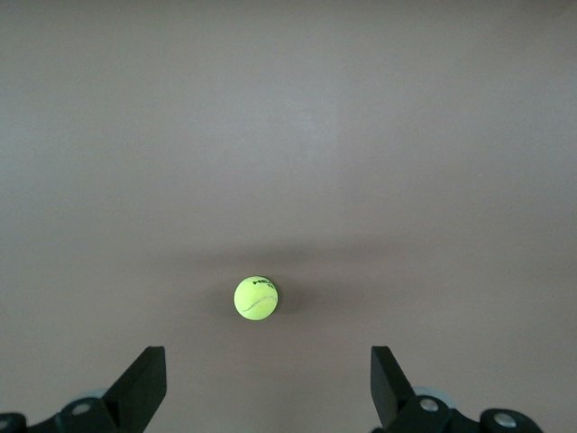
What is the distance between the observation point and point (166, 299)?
575 mm

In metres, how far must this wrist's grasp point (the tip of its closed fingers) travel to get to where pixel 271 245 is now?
0.40

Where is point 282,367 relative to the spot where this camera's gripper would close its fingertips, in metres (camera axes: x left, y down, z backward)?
(0.004, 0.189, -0.431)

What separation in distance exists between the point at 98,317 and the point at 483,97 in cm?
71.2

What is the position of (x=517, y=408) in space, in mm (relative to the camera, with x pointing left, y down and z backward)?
(-398, 329, -608)

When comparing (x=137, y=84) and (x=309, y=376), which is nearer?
(x=137, y=84)

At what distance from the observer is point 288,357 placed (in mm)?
593

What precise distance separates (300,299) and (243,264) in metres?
0.11

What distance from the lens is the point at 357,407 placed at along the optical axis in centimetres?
60.8

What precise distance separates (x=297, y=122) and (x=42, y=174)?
40.9 cm

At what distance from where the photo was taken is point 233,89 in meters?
0.53

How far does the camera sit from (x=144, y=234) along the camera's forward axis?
0.56m

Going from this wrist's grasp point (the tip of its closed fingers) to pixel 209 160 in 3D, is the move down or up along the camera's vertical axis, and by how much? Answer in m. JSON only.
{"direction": "up", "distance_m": 0.156}

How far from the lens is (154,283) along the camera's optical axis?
571mm

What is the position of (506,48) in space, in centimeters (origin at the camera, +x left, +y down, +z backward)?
(-32.5, -26.0, -52.4)

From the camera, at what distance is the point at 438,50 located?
0.52m

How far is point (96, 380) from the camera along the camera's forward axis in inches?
23.38

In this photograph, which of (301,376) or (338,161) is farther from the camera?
(301,376)

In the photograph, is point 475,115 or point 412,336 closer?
point 475,115

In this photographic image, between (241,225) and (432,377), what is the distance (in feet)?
1.37

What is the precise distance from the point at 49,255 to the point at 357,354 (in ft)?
1.75

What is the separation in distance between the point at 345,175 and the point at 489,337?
37.3 centimetres

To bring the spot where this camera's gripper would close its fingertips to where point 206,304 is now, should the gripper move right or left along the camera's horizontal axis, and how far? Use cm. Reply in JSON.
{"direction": "left", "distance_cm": 12.9}

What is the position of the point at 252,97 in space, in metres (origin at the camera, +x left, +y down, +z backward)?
(0.058, -0.186, -0.530)

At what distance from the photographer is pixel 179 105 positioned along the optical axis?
0.53m
